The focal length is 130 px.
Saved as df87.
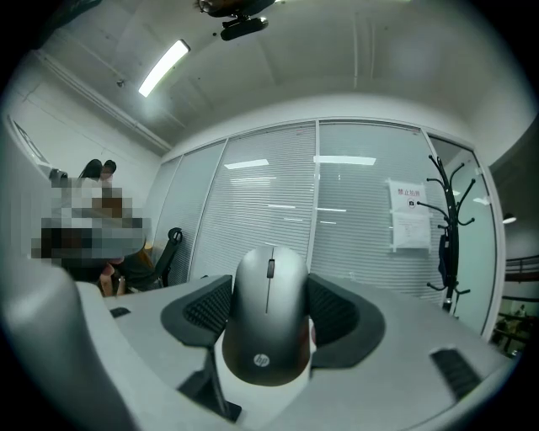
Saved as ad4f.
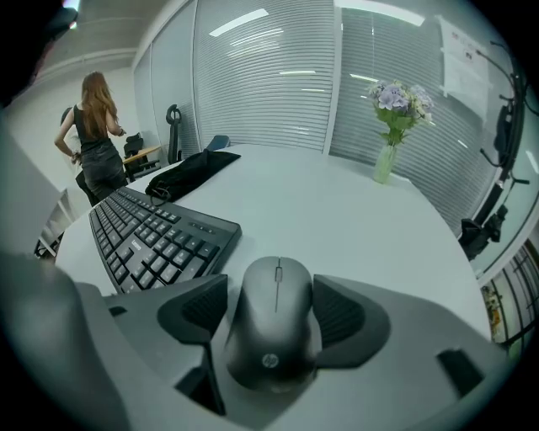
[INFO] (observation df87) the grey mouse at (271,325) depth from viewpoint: 6.7cm.
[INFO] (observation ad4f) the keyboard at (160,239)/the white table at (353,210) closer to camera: The keyboard.
